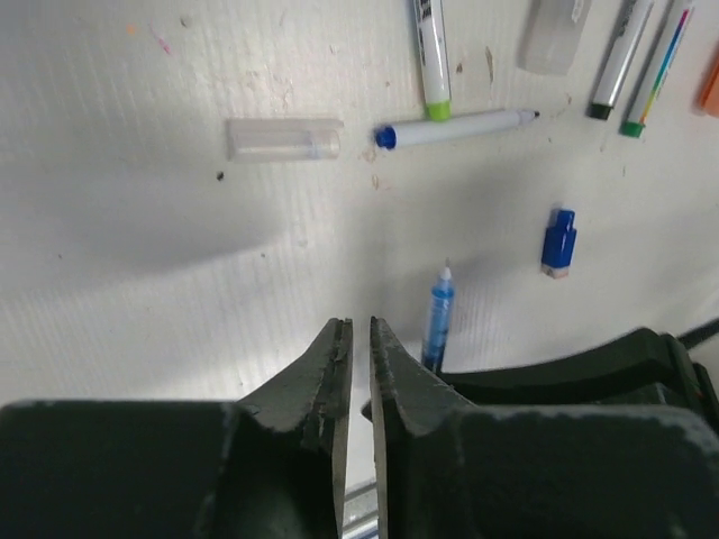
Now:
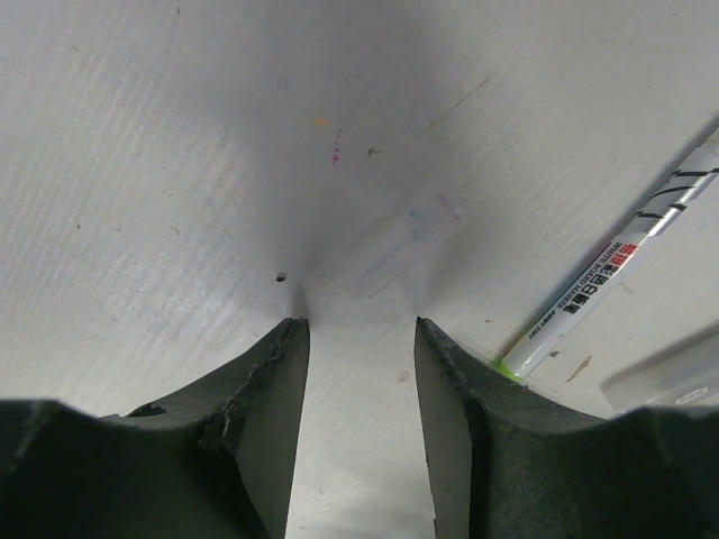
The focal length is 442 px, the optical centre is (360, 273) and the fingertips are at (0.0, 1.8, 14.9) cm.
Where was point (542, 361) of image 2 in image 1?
[453, 79]
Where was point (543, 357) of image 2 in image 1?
[449, 74]
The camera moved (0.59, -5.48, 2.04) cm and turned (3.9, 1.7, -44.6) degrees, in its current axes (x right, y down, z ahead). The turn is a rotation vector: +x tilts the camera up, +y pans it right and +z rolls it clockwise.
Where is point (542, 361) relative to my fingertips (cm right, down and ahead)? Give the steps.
Match in image 1: (453, 79)
Lens distortion: small
Corrected for the turn = (453, 79) rotated by (-3.9, -1.7, 44.6) degrees = (534, 224)
Disparity in y = 224 - 361 = -137 px
Pixels from centre = 224 - 273 = -49 px
Depth = (focal length * move down - pixels from centre * move ahead) / disparity = (442 * (-5.48) - (-49) * 2.04) / (-137) = (-2422.16 - (-99.96)) / (-137) = -2322.2 / (-137) = 17.0 cm
Right of the camera = (x - centre x) * depth / focal length = (542 - 360) * 17.0 / 442 = 7.0 cm
Down from the camera = (y - centre y) * depth / focal length = (361 - 273) * 17.0 / 442 = 3.4 cm
From the fingertips = (right, down, depth) - fingertips = (7.0, 3.4, 17.0) - (0.0, 1.8, 14.9) = (7.0, 1.6, 2.1) cm
Between the fingers? no
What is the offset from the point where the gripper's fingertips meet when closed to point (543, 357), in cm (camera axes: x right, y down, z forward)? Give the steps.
Match in image 1: (449, 74)
Lens distortion: small
Corrected for the turn = (449, 74) rotated by (-3.9, -1.7, 44.6) degrees = (535, 218)
Disparity in y = 218 - 357 = -139 px
Pixels from centre = 218 - 273 = -55 px
Depth = (focal length * move down - pixels from centre * move ahead) / disparity = (442 * (-5.48) - (-55) * 2.04) / (-139) = (-2422.16 - (-112.2)) / (-139) = -2309.96 / (-139) = 16.6 cm
Right of the camera = (x - centre x) * depth / focal length = (543 - 360) * 16.6 / 442 = 6.9 cm
Down from the camera = (y - centre y) * depth / focal length = (357 - 273) * 16.6 / 442 = 3.2 cm
From the fingertips = (right, down, depth) - fingertips = (6.9, 3.2, 16.6) - (0.0, 1.8, 14.9) = (6.9, 1.4, 1.7) cm
Between the fingers? no
